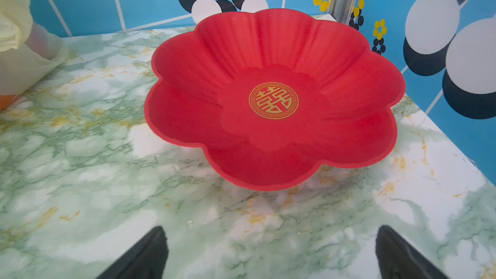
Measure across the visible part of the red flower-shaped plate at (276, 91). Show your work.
Real span ~ 21.0 cm
Opposite edges: (158, 80), (394, 120)
Span in the image = sqrt((394 - 158)**2 + (120 - 80)**2) = 239 px
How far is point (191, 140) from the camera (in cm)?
16.6
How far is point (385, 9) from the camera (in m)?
0.37
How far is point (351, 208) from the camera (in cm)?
18.2
